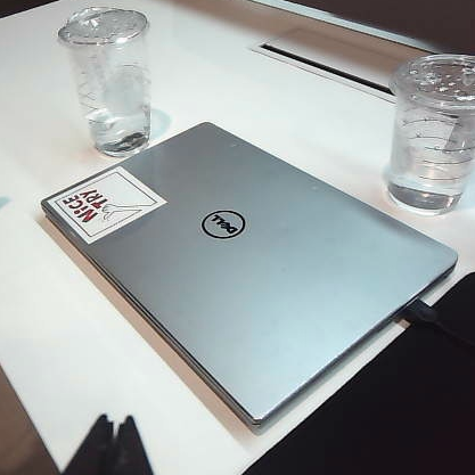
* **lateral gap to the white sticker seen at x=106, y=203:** Left: 62 mm
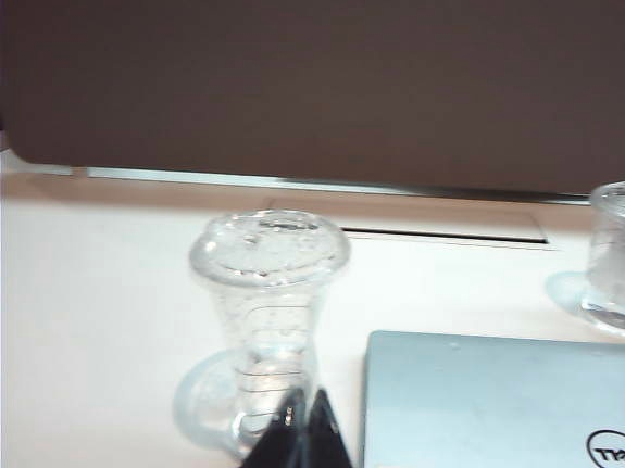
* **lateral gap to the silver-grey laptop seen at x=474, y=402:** Right: 92 mm
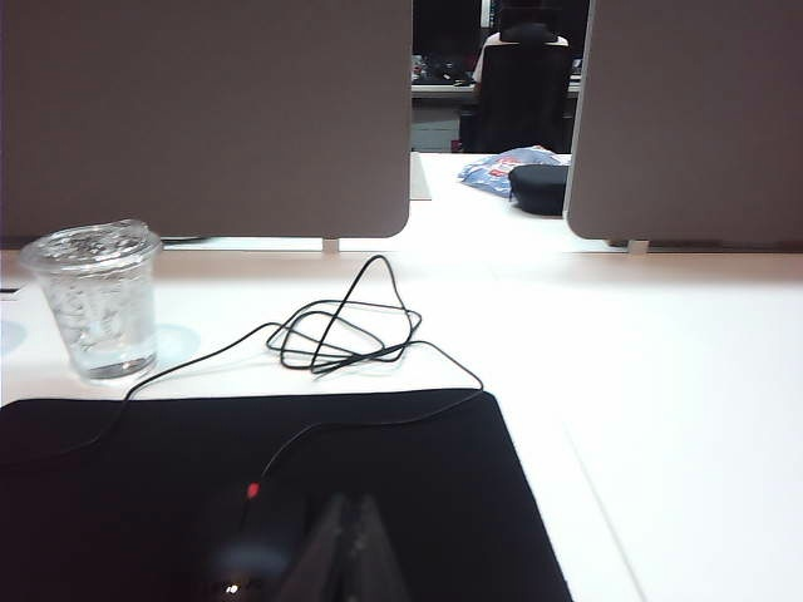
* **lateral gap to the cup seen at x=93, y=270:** Left: 220 mm
